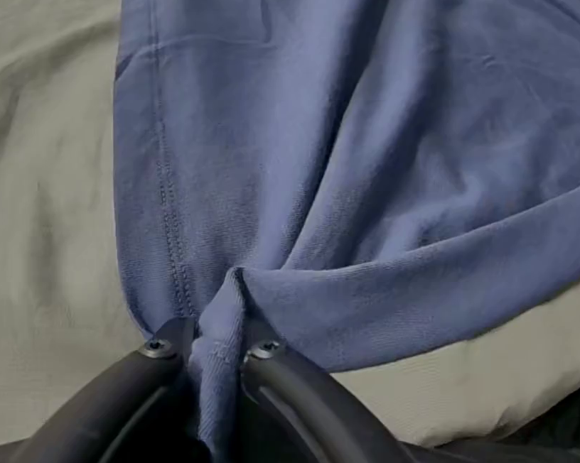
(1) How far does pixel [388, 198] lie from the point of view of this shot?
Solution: Roughly 15.2 centimeters
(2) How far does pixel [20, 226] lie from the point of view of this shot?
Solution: Roughly 11.3 centimeters
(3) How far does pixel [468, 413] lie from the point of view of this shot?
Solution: Roughly 11.5 centimeters
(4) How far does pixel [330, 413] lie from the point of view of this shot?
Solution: Roughly 7.2 centimeters
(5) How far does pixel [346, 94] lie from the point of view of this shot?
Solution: Roughly 17.8 centimeters
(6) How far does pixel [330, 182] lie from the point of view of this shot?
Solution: Roughly 14.7 centimeters
